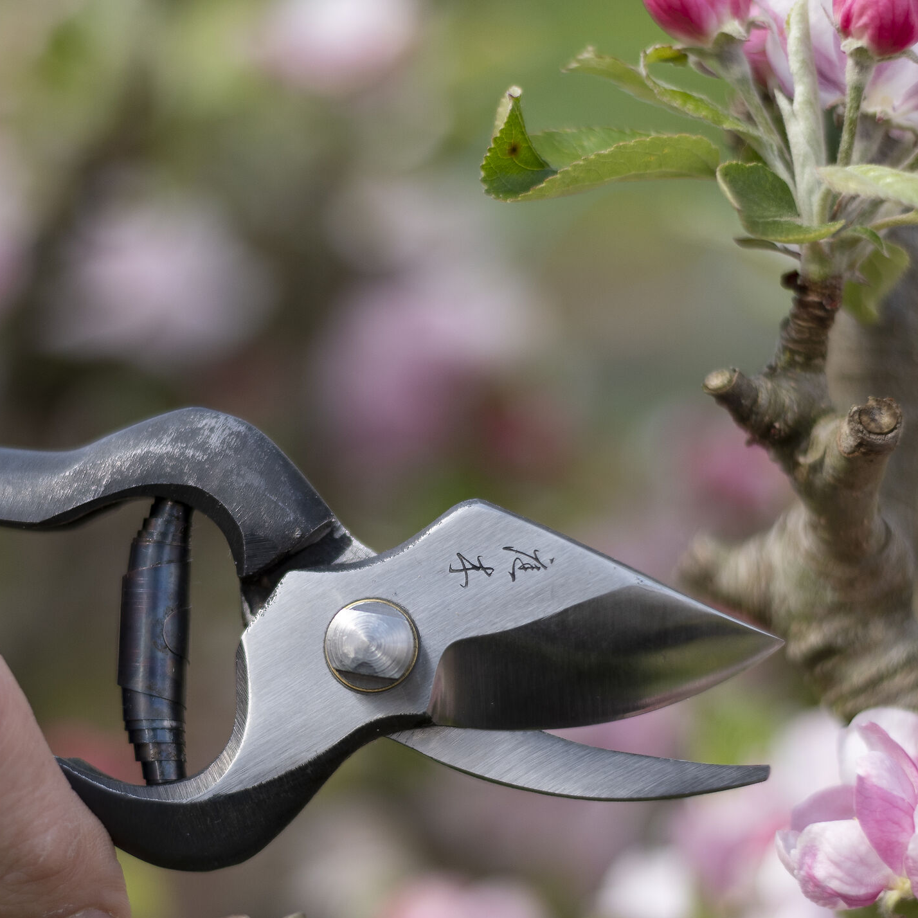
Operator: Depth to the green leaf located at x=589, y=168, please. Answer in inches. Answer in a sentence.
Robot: The green leaf located at x=589, y=168 is at a depth of 10.1 inches.
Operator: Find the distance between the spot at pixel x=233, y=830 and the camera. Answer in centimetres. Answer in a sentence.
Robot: The range from the camera to the spot at pixel x=233, y=830 is 30.8 centimetres.
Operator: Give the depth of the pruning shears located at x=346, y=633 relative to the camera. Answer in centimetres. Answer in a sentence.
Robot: The pruning shears located at x=346, y=633 appears at a camera distance of 30.8 centimetres.
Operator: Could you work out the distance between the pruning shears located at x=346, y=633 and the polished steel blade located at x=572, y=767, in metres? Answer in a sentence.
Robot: distance from the pruning shears located at x=346, y=633 to the polished steel blade located at x=572, y=767 is roughly 0.037 metres
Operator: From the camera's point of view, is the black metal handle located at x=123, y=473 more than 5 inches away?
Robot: Yes.
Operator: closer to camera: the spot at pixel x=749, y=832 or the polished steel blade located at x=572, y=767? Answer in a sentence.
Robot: The spot at pixel x=749, y=832 and the polished steel blade located at x=572, y=767 differ in depth, and the closer of them is the polished steel blade located at x=572, y=767.
